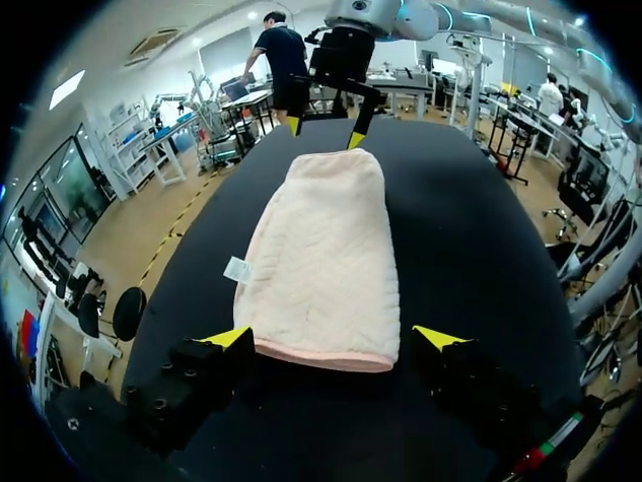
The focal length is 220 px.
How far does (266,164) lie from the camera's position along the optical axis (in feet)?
1.58

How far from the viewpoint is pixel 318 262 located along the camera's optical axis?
0.24 meters

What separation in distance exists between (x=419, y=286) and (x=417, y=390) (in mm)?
119

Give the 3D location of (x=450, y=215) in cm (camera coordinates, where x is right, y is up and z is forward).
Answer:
(20.5, 4.2, 29.6)

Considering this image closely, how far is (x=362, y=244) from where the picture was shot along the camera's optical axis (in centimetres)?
24.1

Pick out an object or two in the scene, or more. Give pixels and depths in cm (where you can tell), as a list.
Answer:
- small white tag (237, 269)
- towel (321, 231): 26.7 cm

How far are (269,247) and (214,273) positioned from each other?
100mm

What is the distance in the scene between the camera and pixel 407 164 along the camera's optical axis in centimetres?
40.7

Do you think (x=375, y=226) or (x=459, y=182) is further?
(x=459, y=182)

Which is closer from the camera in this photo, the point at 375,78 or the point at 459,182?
the point at 459,182

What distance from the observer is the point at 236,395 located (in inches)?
6.69

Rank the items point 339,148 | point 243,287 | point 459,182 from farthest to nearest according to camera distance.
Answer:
1. point 339,148
2. point 459,182
3. point 243,287

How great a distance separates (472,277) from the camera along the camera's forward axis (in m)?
0.22

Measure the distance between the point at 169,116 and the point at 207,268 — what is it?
3.69 metres

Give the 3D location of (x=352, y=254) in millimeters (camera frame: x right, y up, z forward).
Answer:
(35, -14, 234)

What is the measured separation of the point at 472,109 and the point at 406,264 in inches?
92.72

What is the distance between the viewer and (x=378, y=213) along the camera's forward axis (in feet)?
0.88

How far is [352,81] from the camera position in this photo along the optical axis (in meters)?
0.23
